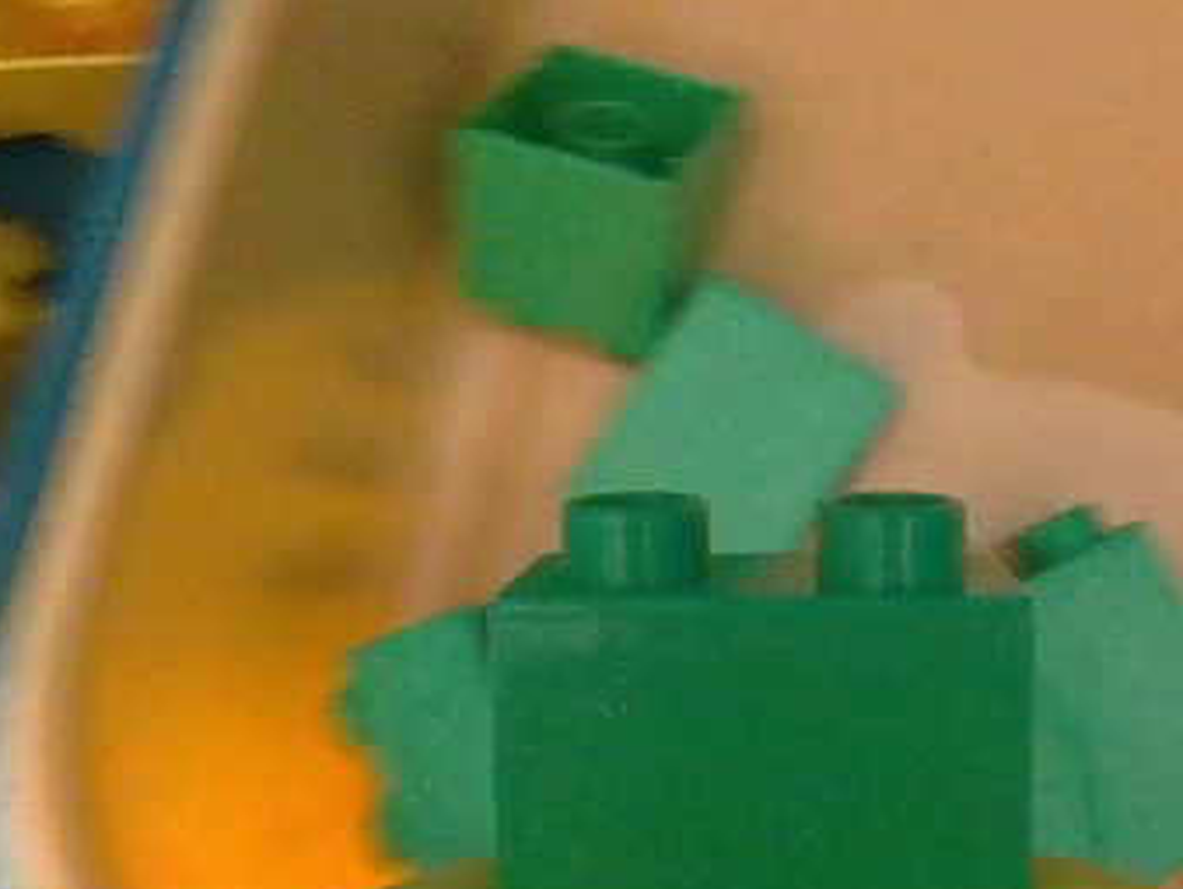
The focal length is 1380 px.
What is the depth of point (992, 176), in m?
0.20
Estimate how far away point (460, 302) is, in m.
0.21
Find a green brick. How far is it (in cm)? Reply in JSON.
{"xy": [750, 743], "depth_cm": 7.9}
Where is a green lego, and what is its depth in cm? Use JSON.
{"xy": [603, 162], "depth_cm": 18.7}
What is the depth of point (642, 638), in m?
0.08
